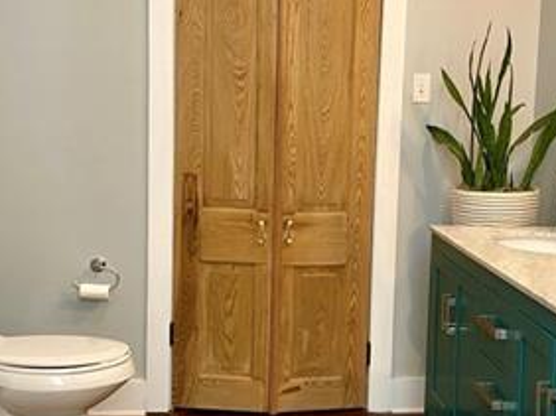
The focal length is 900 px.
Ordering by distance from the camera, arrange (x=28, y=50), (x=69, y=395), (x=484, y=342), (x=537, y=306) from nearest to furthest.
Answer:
(x=537, y=306) < (x=484, y=342) < (x=69, y=395) < (x=28, y=50)

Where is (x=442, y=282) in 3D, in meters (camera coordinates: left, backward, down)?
(-0.52, -2.81, 0.24)

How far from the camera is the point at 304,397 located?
11.9 feet

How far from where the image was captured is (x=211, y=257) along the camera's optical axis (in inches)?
140

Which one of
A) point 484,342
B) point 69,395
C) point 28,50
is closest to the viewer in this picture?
point 484,342

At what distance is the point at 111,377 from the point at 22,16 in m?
1.42

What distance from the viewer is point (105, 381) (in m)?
2.85

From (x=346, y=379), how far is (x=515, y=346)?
163 cm

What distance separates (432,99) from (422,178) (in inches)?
12.4

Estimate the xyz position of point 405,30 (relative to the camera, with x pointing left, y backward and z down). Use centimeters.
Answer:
(-50, -350, -69)

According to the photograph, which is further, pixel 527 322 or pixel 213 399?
pixel 213 399

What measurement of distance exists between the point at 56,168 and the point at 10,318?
0.60m

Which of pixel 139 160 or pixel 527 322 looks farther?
pixel 139 160

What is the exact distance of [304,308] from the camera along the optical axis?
11.8 ft

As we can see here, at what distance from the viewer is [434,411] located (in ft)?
9.32

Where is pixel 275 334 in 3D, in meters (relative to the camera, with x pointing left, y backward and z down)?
(0.01, -3.58, 0.50)

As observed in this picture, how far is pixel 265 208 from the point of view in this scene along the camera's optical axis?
3.53 meters

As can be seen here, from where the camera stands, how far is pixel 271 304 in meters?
3.57

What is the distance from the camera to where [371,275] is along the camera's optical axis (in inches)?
142

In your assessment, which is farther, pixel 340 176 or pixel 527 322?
pixel 340 176

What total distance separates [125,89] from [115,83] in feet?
0.14

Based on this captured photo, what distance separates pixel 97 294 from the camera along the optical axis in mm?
3442

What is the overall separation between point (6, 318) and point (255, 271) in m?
0.97
